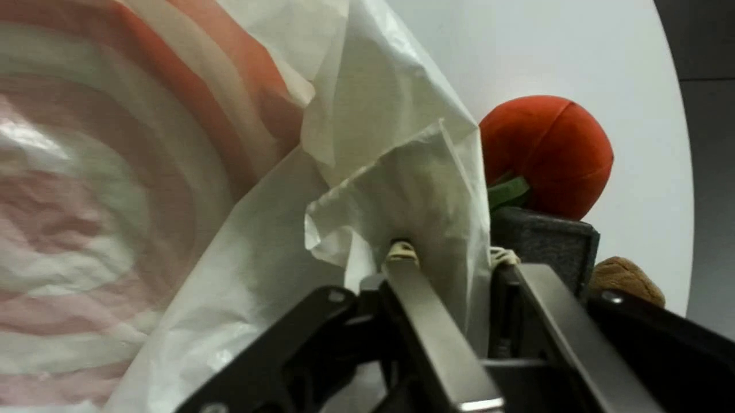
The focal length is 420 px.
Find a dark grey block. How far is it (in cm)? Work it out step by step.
Position in the image: (542, 241)
Endpoints: (499, 209), (593, 267)
Size in pixels = √((593 − 499)² + (267 − 209)²) = 110 px
True size ≈ 5.7 cm
Distance = focal length × true size / size in pixels = 420 × 5.7 / 110 = 21.8 cm
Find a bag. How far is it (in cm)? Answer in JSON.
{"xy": [258, 275], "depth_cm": 21.7}
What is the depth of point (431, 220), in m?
0.14
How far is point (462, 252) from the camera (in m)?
0.14
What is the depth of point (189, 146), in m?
0.20
